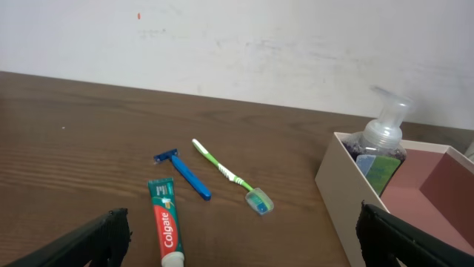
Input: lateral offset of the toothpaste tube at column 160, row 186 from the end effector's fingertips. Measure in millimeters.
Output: Left: 104mm
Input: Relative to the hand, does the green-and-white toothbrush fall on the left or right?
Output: Right
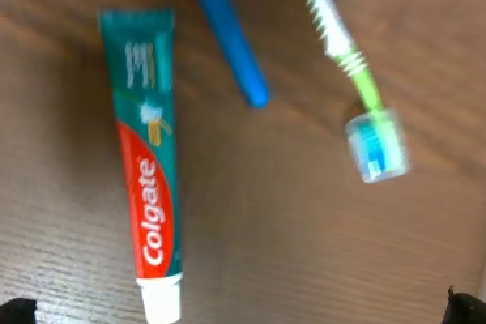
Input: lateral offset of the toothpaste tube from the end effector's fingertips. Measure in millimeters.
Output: Left: 43mm
